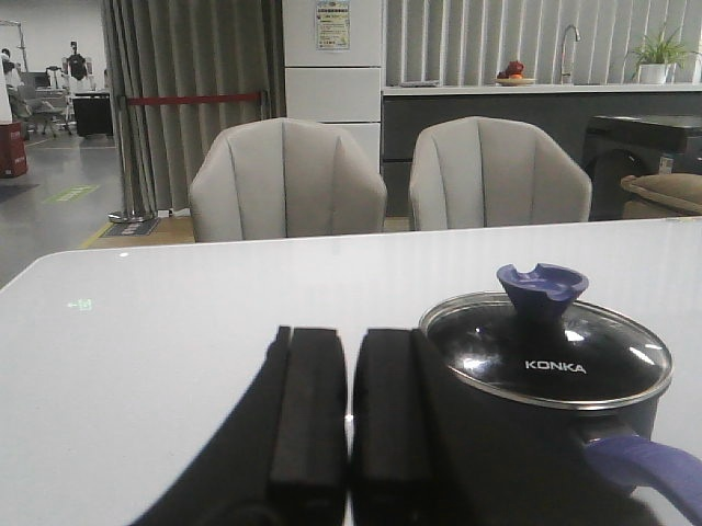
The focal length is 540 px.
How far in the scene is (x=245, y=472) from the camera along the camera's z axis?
0.241ft

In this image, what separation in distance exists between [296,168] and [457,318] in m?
1.028

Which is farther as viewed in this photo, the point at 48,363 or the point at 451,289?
the point at 451,289

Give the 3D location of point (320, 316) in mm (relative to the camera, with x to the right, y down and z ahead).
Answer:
(-37, 91, 632)

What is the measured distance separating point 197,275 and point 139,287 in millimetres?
78

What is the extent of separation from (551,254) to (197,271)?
531 millimetres

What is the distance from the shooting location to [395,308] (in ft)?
2.135

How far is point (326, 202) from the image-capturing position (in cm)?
138.6

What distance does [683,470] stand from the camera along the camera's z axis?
0.824 feet

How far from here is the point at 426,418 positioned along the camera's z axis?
89 millimetres

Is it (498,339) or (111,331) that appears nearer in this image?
(498,339)

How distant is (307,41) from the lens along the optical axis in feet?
10.302

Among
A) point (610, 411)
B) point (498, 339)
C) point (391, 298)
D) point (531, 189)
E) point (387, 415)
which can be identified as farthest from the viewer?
point (531, 189)

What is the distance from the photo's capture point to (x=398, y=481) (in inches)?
3.12

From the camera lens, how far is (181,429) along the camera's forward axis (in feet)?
1.429

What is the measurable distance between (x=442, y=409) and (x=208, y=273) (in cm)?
70.5

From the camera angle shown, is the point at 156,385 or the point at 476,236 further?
the point at 476,236

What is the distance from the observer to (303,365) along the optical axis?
3.87 inches

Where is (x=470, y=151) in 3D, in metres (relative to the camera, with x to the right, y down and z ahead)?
(0.317, -0.233, 1.445)

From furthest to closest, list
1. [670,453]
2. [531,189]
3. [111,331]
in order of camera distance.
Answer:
[531,189]
[111,331]
[670,453]

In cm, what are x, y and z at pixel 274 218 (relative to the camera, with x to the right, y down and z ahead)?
(-20.0, -5.2, 139.2)

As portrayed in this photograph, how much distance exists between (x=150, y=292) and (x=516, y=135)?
3.553ft

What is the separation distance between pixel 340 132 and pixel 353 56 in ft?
6.321
